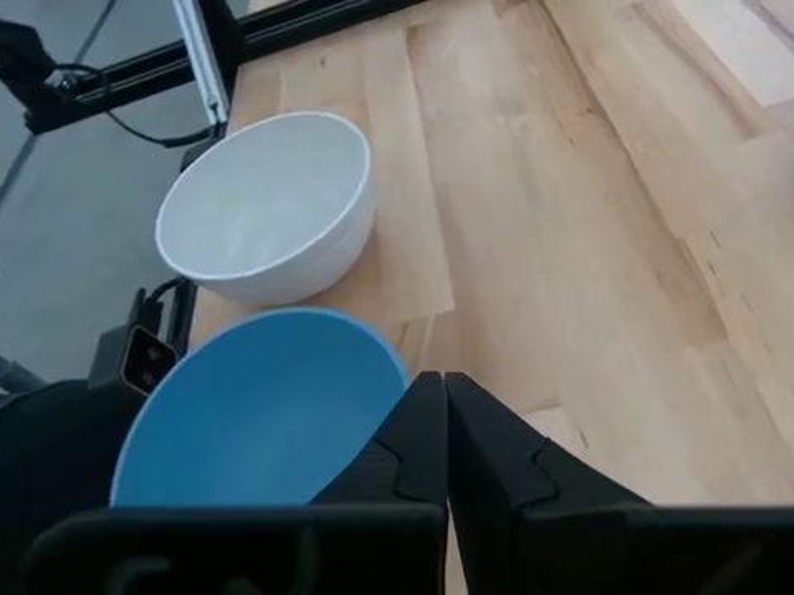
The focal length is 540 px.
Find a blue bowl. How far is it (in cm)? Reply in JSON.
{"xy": [262, 415], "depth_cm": 29.2}
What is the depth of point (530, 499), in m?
0.060
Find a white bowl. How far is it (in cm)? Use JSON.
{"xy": [265, 217], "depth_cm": 40.2}
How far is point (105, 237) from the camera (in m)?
1.913
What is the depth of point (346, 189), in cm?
37.8
